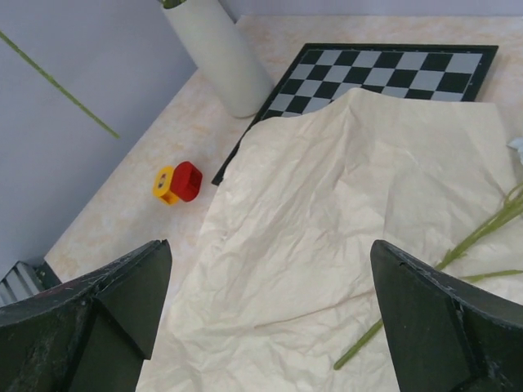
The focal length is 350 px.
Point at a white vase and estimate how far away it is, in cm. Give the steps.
Location: (215, 44)
Endpoints: (199, 68), (243, 38)
Apparent size = √((243 − 199)² + (68 − 38)²) = 53 px
Actual size ≈ 8.5 cm
Depth = focal length × actual size / apparent size = 350 × 8.5 / 53 = 56.1 cm
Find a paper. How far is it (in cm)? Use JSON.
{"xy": [386, 167], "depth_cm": 41.6}
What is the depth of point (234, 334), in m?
0.43
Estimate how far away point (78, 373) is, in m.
0.08
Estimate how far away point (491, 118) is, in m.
0.41
